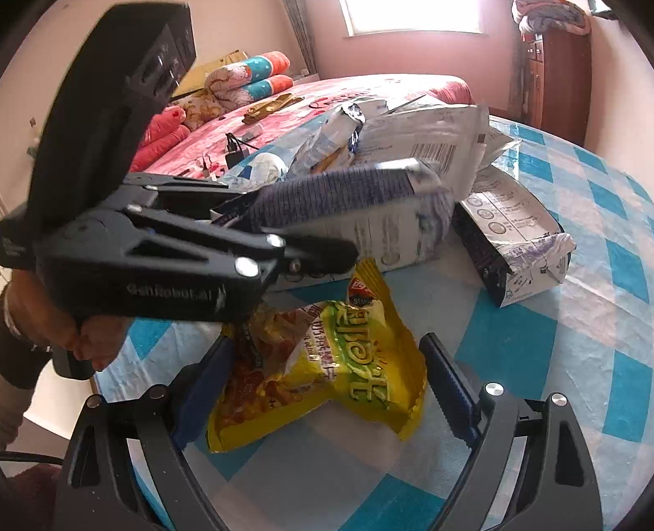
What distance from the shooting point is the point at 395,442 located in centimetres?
9.1

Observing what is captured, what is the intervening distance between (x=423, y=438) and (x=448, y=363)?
4.2cm

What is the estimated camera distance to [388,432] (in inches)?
3.71

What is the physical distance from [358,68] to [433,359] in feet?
10.11

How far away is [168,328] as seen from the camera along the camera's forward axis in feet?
0.53

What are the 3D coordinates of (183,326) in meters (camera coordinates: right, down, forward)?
(-0.103, 0.043, 0.159)

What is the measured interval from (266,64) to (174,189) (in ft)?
7.29

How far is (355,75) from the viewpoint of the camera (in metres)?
2.28

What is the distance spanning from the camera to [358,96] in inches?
34.34

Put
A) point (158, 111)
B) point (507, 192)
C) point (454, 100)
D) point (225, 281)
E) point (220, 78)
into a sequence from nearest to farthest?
point (225, 281) < point (158, 111) < point (507, 192) < point (454, 100) < point (220, 78)

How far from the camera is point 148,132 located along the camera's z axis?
3.886 feet

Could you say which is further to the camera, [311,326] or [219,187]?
[219,187]

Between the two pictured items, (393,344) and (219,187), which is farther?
(219,187)

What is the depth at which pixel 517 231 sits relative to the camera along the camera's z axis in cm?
11.4

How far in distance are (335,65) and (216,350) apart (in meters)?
3.23

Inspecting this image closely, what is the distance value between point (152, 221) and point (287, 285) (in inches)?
3.80

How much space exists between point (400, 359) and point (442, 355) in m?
0.02

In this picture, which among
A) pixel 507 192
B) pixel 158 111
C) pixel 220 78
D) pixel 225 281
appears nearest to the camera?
pixel 225 281

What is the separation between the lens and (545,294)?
113 mm

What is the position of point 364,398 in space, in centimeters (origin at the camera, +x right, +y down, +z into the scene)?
(1.3, 4.7, 8.2)

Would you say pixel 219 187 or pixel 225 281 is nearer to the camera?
pixel 225 281

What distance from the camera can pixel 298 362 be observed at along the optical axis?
86mm

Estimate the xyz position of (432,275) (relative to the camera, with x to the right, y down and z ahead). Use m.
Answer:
(0.063, 0.006, 0.143)
